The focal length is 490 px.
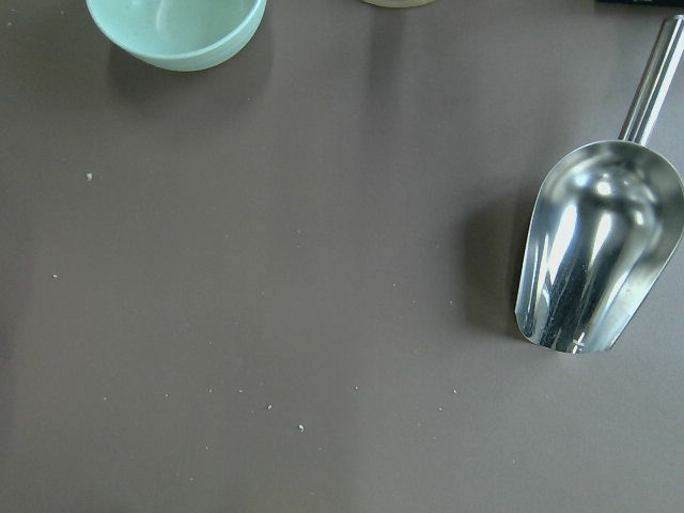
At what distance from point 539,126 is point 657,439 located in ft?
0.79

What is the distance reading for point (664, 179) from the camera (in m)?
0.32

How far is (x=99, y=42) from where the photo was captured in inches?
16.10

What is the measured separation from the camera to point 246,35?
36.2 cm

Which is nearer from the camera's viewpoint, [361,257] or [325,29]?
[361,257]

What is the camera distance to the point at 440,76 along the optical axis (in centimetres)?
38.9

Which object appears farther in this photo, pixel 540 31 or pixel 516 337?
pixel 540 31

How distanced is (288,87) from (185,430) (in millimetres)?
273

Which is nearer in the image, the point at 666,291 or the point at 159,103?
the point at 666,291

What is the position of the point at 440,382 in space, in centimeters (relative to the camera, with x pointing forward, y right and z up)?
(35.5, 7.0, -9.1)

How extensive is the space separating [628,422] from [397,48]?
0.33 meters

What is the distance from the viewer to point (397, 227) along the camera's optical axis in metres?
0.37

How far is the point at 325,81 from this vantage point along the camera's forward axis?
394 mm

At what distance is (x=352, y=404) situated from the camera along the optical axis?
35.6 centimetres

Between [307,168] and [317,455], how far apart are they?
21.3 centimetres

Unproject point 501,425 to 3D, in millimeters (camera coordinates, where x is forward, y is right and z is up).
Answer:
(348, 112, -121)

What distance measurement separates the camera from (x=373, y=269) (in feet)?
1.21

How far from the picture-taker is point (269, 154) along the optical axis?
0.39 m

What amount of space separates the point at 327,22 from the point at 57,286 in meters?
0.30

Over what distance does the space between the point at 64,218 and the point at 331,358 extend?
237mm

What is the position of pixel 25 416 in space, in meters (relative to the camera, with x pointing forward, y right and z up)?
(0.367, -0.237, -0.120)
